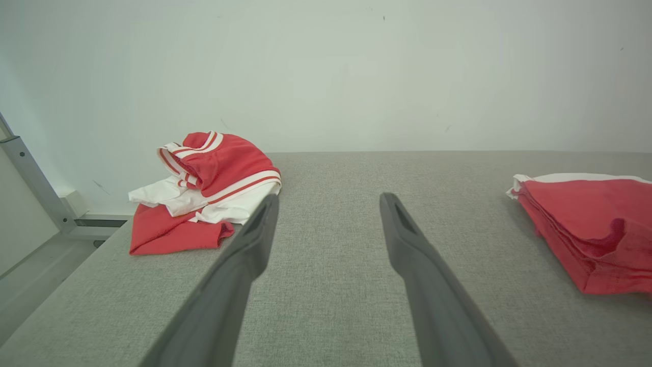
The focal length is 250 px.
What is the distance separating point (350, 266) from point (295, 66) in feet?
1.68

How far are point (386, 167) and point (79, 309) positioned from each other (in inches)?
16.32

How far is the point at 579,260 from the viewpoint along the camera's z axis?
0.21 meters

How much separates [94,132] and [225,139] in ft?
2.06

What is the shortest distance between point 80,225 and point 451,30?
121.2 cm

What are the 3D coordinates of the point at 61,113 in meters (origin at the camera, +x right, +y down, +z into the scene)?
(-0.745, -0.225, 0.659)

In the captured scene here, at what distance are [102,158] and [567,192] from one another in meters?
1.05

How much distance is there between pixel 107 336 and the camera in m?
0.20

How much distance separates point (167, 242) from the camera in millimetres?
278

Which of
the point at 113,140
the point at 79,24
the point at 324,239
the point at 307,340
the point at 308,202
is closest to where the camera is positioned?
the point at 307,340

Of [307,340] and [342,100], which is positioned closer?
[307,340]

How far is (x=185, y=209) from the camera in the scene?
0.993 feet

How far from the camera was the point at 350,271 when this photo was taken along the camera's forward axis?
0.24 metres

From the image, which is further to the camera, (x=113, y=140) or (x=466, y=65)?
(x=113, y=140)

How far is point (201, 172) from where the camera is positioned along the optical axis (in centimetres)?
28.6

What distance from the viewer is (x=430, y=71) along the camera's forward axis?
572mm

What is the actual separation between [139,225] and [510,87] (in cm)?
78.8

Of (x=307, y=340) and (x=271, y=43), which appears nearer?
(x=307, y=340)

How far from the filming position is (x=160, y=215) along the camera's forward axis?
0.30 metres

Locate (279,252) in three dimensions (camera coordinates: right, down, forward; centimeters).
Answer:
(-4.8, 6.2, 26.2)

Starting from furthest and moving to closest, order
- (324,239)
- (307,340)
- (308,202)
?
(308,202) > (324,239) > (307,340)

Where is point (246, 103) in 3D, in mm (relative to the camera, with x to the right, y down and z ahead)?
(-199, -229, 625)

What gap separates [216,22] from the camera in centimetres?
54.5
